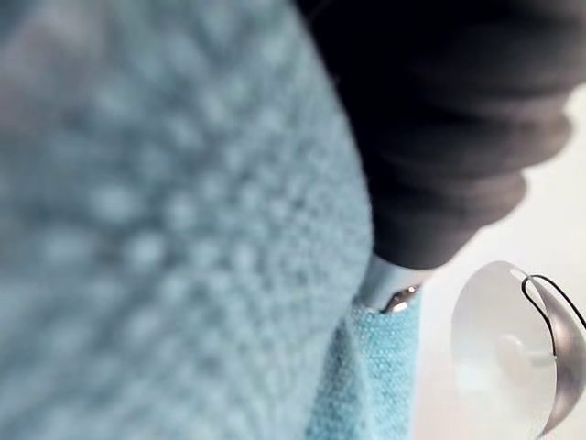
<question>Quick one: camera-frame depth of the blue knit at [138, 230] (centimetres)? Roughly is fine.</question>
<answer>4 centimetres</answer>
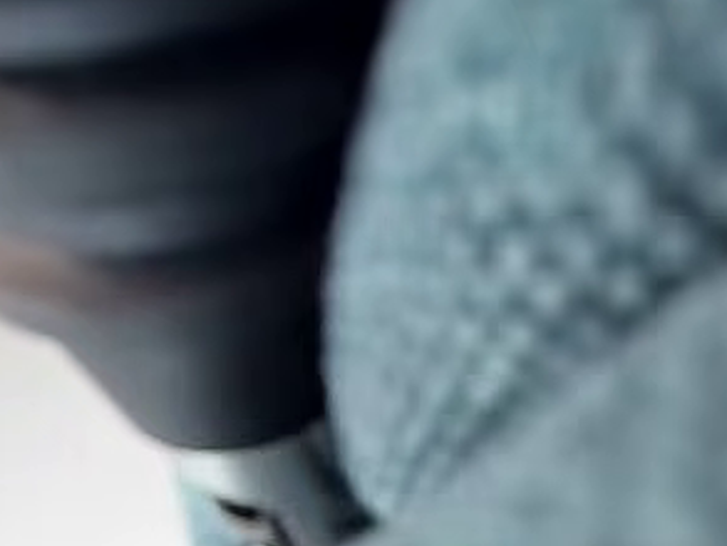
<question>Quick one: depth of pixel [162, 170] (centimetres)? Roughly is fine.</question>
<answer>7 centimetres</answer>
